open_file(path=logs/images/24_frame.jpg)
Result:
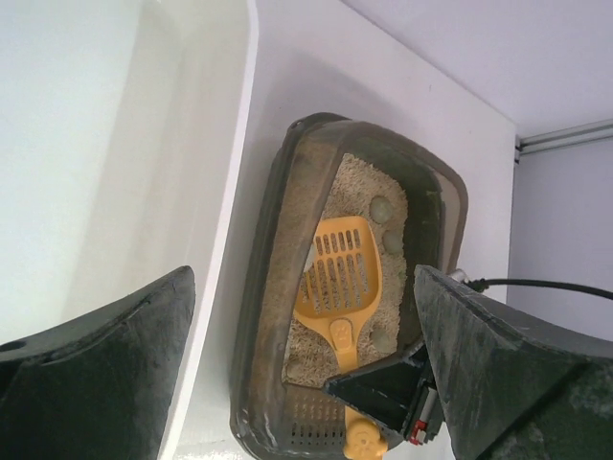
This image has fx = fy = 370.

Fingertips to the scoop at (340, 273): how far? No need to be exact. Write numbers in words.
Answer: twenty-five centimetres
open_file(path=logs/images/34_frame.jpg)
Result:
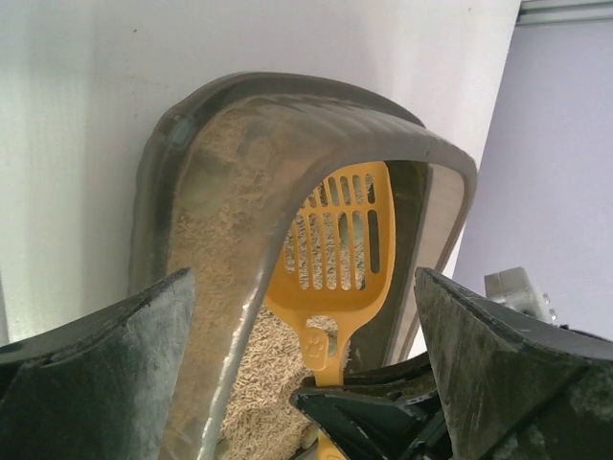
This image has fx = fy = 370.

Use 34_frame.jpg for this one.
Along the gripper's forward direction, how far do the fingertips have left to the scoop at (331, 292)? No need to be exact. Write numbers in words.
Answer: five centimetres
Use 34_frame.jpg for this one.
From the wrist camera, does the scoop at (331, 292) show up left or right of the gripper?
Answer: right
